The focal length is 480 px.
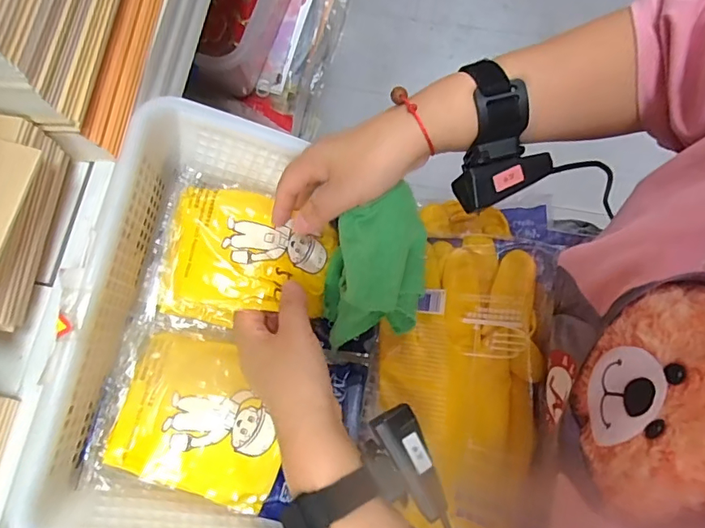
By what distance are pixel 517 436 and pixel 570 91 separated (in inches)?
9.77

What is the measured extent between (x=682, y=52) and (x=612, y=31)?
0.150 feet

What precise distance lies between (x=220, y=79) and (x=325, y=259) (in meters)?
0.433

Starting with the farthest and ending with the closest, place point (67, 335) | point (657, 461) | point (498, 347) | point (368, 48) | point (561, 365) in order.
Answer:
point (368, 48) → point (498, 347) → point (67, 335) → point (561, 365) → point (657, 461)

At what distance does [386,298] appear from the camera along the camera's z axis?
0.380 meters

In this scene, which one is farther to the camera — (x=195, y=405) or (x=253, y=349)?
(x=195, y=405)

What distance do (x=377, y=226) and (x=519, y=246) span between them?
0.389ft

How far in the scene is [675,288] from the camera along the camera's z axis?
21.3cm

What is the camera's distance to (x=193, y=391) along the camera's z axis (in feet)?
1.351

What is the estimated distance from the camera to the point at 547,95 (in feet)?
1.121

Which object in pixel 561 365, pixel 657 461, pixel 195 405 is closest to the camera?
pixel 657 461

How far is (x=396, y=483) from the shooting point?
31.3 cm

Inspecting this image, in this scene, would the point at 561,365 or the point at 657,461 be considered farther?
the point at 561,365

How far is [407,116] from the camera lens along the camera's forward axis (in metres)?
0.342

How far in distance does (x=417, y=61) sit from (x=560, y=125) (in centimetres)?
81.8

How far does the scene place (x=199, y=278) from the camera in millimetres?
383

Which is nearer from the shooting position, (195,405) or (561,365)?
(561,365)

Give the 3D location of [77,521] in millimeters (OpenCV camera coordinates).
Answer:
(-197, 184, 346)

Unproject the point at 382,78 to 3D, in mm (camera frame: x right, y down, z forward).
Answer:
(68, -413, 1077)

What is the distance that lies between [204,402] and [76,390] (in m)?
0.099

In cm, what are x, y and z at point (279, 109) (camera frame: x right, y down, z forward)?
(-11.9, -25.3, 79.5)

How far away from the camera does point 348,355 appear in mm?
455

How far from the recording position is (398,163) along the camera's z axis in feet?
1.146
